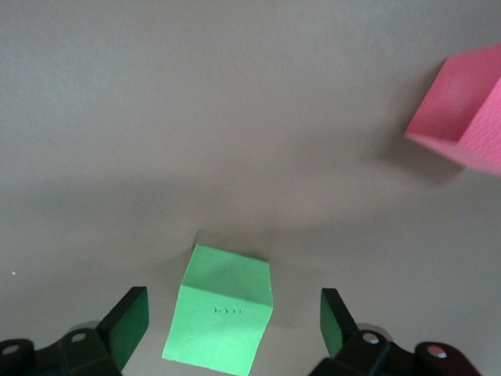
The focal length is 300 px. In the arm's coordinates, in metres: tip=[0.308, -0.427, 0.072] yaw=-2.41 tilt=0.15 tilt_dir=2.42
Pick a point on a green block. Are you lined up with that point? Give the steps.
Green block: pixel (221, 317)
Where the gripper would land: (238, 243)
Error right in the image ≈ -0.009 m
Error up in the image ≈ -0.027 m
Image right, in the arm's axes = (cos(yaw), sin(yaw)) = (cos(-2.41), sin(-2.41)) = (-0.744, -0.668)
Image up, in the arm's axes = (-sin(yaw), cos(yaw)) = (0.668, -0.744)
Move = error right · image right + error up · image up = -0.009 · (-0.744, -0.668) + (-0.027) · (0.668, -0.744) = (-0.011, 0.026) m
Goal = tip + move = (0.308, -0.427) + (-0.011, 0.026) = (0.297, -0.401) m
Length of the move = √((-0.011)² + 0.026²) = 0.028 m
Lined up (within 0.02 m)? 0.028 ≥ 0.02, so no
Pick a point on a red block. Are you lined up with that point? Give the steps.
Red block: pixel (461, 109)
Where the gripper would land: (238, 243)
Error right in the image ≈ 0.135 m
Error up in the image ≈ 0.101 m
Image right, in the arm's axes = (cos(yaw), sin(yaw)) = (cos(-2.41), sin(-2.41)) = (-0.744, -0.668)
Image up, in the arm's axes = (-sin(yaw), cos(yaw)) = (0.668, -0.744)
Move = error right · image right + error up · image up = 0.135 · (-0.744, -0.668) + 0.101 · (0.668, -0.744) = (-0.033, -0.165) m
Goal = tip + move = (0.308, -0.427) + (-0.033, -0.165) = (0.275, -0.592) m
Length of the move = √((-0.033)² + (-0.165)²) = 0.168 m
Lined up (within 0.02 m)? 0.168 ≥ 0.02, so no
